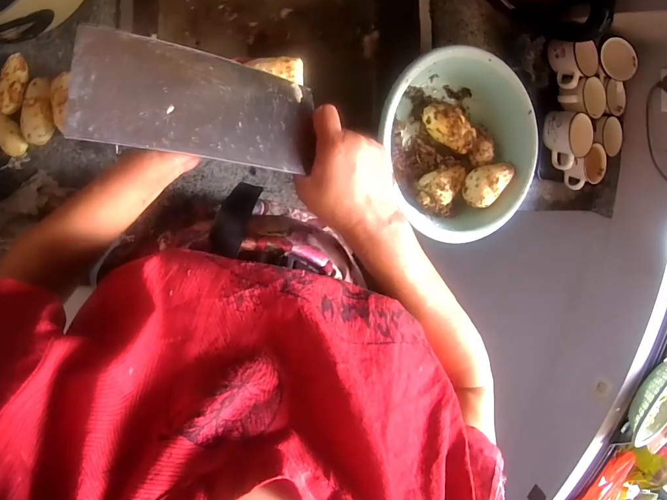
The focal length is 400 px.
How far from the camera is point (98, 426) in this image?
155 mm

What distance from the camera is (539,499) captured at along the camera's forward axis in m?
0.88

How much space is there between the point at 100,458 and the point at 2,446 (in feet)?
0.16

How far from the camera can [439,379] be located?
12.60 inches

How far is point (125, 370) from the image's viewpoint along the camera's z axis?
0.18 m

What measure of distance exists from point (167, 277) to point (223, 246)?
0.09 m

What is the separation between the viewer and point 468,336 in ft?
1.31

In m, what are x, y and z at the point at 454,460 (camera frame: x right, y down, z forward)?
(0.096, 0.154, 0.261)

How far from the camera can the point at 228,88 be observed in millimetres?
296

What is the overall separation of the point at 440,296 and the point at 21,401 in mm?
358

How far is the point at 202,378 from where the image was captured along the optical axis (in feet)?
0.69

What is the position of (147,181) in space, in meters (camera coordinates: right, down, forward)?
(-0.156, -0.058, 0.311)

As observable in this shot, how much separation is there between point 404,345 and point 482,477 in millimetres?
135

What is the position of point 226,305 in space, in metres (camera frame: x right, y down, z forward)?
(-0.068, 0.036, 0.252)

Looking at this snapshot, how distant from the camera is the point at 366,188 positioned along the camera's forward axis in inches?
13.91

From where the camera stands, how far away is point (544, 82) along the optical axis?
2.111 feet

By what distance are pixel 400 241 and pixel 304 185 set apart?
10.2 centimetres

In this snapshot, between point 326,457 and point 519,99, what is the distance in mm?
572
